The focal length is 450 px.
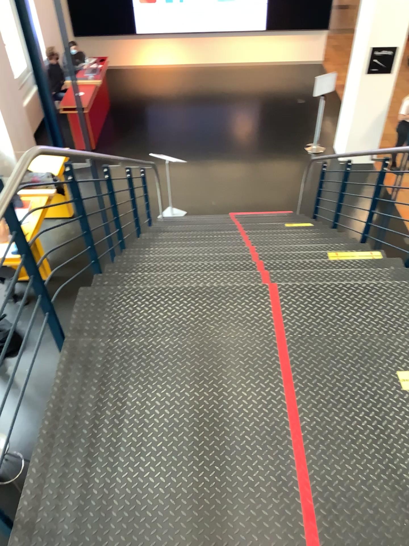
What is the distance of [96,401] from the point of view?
2125 mm

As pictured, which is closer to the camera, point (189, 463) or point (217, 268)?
point (189, 463)

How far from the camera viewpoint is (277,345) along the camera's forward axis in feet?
6.88

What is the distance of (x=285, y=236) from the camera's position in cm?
448

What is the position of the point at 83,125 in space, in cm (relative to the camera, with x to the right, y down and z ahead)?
(-89, -104, 335)

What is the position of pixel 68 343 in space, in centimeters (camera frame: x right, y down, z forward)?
(-71, 40, 238)

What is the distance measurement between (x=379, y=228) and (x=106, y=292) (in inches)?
99.8

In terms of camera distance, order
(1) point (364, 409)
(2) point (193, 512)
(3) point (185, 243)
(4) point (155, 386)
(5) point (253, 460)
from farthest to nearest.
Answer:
1. (3) point (185, 243)
2. (4) point (155, 386)
3. (1) point (364, 409)
4. (5) point (253, 460)
5. (2) point (193, 512)

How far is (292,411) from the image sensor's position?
2.04 meters

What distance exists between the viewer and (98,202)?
10.4 feet

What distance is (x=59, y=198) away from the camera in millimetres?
2516

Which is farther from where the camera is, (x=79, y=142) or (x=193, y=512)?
(x=79, y=142)

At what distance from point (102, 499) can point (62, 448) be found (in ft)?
0.98

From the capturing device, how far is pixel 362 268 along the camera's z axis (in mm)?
2998

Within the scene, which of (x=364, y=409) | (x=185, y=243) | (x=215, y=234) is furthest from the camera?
(x=215, y=234)

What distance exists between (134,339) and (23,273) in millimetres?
677

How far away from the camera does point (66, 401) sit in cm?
213

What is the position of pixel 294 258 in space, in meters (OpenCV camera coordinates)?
(0.70, -0.07, 3.51)

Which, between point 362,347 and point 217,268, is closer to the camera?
point 362,347

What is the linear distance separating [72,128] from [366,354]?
2.44 metres

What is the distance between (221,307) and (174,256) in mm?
1248

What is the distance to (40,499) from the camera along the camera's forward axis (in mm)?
1811

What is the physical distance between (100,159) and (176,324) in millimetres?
1279
